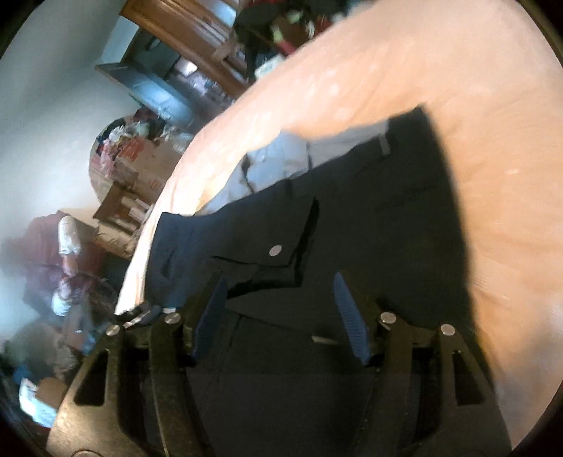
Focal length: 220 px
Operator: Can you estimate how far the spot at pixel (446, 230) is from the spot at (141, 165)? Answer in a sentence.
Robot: The 3D distance between the spot at (141, 165) and the spot at pixel (446, 230) comes to 1.987 m.
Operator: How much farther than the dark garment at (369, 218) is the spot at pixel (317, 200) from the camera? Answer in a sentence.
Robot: Relative to the camera, the spot at pixel (317, 200) is deeper than the dark garment at (369, 218) by 0.054 m.
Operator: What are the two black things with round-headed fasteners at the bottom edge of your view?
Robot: The gripper's fingers
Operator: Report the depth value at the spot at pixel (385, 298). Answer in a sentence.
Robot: Looking through the camera, the spot at pixel (385, 298) is about 0.139 m away.
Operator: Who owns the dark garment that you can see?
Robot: I can't tell from the photo who owns the dark garment.
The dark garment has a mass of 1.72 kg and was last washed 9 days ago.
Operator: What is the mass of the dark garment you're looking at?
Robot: The dark garment has a mass of 1.72 kg.
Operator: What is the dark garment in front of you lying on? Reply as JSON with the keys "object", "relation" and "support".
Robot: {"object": "dark garment", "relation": "on", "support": "light tan surface"}
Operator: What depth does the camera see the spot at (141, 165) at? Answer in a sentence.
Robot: In this image, the depth of the spot at (141, 165) is roughly 1.528 m.
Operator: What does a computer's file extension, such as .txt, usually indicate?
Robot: It usually indicates the type or format of the file.
